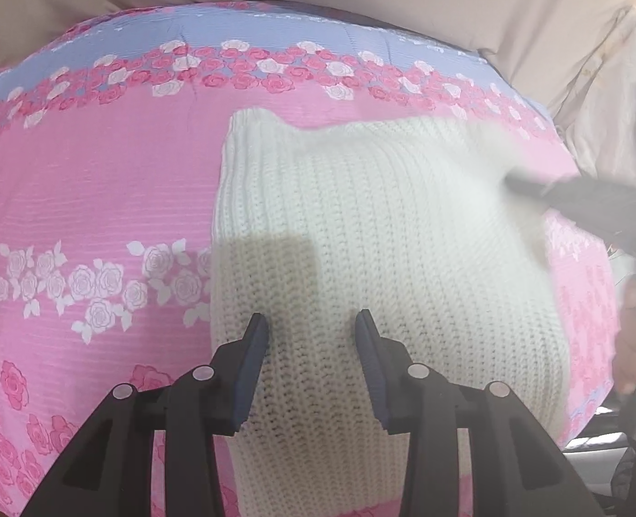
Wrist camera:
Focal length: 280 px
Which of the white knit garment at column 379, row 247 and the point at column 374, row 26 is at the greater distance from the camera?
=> the point at column 374, row 26
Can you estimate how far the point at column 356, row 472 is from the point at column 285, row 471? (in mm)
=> 36 mm
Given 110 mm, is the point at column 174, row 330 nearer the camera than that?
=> no
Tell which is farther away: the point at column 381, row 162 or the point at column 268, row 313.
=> the point at column 381, row 162
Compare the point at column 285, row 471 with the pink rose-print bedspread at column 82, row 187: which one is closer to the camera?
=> the point at column 285, row 471
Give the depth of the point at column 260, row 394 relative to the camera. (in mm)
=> 115 mm
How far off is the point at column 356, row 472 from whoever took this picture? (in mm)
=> 112 mm
